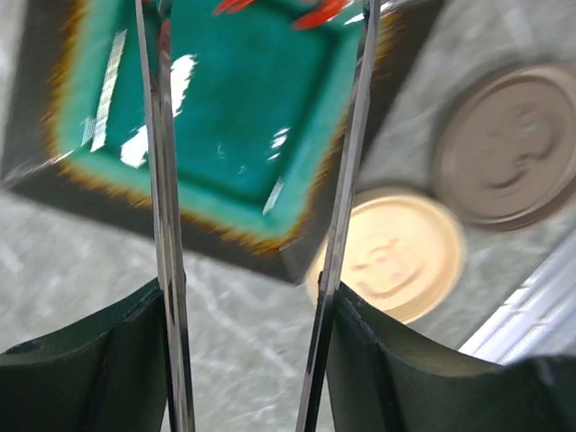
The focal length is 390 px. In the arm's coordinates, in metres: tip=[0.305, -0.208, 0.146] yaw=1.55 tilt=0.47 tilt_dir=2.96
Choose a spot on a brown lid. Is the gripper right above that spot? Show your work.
Brown lid: pixel (512, 153)
Where the gripper would land: (245, 182)
Offset right in the image ≈ 0.188 m
Offset up in the image ≈ 0.017 m
Image right, in the arm's axes = (cos(yaw), sin(yaw)) = (cos(1.55), sin(1.55)) = (0.021, 1.000)
Image up, in the arm's axes = (-sin(yaw), cos(yaw)) = (-1.000, 0.021)
Move = offset right × image right + offset up × image up = 0.188 × (0.021, 1.000) + 0.017 × (-1.000, 0.021) = (-0.013, 0.188) m
Goal = tip + move = (0.305, -0.208) + (-0.013, 0.188) = (0.292, -0.020) m
Length of the move = √((-0.013)² + 0.188²) = 0.188 m
Lined up (within 0.02 m)? 0.188 ≥ 0.02, so no
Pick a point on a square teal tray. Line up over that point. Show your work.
Square teal tray: pixel (262, 86)
Where the gripper would land: (245, 182)
Offset right in the image ≈ 0.011 m
Offset up in the image ≈ 0.061 m
Image right, in the arm's axes = (cos(yaw), sin(yaw)) = (cos(1.55), sin(1.55)) = (0.021, 1.000)
Image up, in the arm's axes = (-sin(yaw), cos(yaw)) = (-1.000, 0.021)
Move = offset right × image right + offset up × image up = 0.011 × (0.021, 1.000) + 0.061 × (-1.000, 0.021) = (-0.061, 0.012) m
Goal = tip + move = (0.305, -0.208) + (-0.061, 0.012) = (0.244, -0.196) m
Length of the move = √((-0.061)² + 0.012²) = 0.062 m
Lined up to begin with (within 0.02 m)? 0.062 ≥ 0.02, so no
